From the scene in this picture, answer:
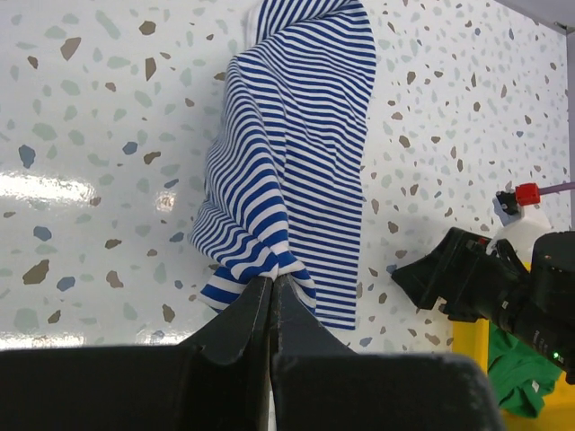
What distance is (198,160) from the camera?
0.385m

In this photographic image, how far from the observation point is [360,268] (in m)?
0.458

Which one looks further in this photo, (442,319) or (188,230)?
(442,319)

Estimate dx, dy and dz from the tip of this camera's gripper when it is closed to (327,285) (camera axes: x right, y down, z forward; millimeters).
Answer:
(50, 58, 282)

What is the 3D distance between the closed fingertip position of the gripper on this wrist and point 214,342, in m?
0.074

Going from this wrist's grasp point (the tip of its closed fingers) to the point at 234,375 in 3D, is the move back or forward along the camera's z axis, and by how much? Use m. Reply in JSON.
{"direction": "back", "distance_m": 0.106}

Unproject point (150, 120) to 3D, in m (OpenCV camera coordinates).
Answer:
(-0.151, -0.103, 0.369)

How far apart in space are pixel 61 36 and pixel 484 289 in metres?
0.497

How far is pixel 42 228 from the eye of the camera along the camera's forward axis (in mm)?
322

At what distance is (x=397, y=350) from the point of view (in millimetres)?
471

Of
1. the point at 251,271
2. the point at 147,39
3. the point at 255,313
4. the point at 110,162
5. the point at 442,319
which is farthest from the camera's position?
the point at 442,319

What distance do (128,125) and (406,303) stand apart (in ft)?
1.348

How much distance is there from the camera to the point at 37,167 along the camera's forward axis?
32.5 cm

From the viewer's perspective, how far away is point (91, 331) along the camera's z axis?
33.1cm

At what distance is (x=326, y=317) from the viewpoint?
42.6 cm

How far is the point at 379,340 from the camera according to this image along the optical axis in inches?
18.15

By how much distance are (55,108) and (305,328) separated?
14.42 inches

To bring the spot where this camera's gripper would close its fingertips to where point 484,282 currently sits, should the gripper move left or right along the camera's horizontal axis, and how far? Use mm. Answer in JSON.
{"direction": "right", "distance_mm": 208}

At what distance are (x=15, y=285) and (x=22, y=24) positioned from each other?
0.245m

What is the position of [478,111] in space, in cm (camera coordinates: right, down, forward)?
(30.7, -17.7, 57.5)

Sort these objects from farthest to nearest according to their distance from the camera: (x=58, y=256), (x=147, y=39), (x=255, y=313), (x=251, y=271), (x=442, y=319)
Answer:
(x=442, y=319)
(x=147, y=39)
(x=58, y=256)
(x=251, y=271)
(x=255, y=313)

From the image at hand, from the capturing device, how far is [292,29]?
0.430 m

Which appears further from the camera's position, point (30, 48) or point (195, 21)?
point (195, 21)

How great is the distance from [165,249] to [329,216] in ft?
0.640

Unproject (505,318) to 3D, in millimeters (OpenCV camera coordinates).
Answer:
(207, 98, 339)

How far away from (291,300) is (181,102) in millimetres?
340

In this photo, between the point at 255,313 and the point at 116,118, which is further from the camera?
the point at 116,118
